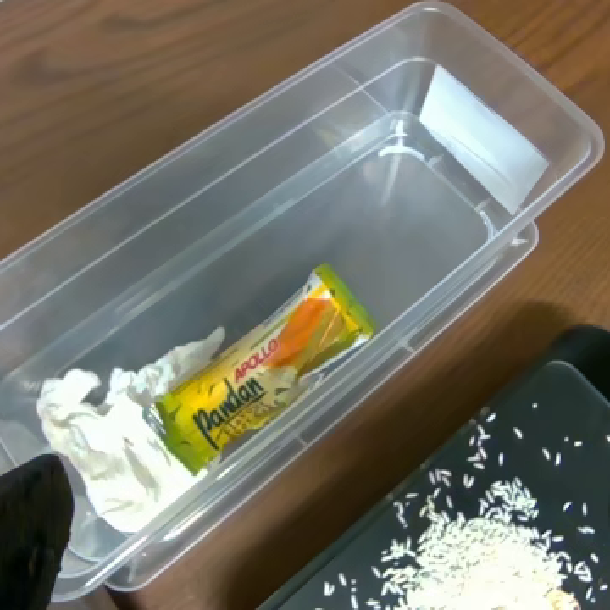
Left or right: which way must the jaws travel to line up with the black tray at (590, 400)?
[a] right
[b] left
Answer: a
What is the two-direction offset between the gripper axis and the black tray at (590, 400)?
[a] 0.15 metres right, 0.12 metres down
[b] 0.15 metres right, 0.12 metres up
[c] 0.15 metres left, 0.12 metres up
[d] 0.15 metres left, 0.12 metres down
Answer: a
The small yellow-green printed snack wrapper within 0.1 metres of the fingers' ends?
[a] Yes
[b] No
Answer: b
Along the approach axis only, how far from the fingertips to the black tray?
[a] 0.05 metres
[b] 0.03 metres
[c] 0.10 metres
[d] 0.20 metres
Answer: d
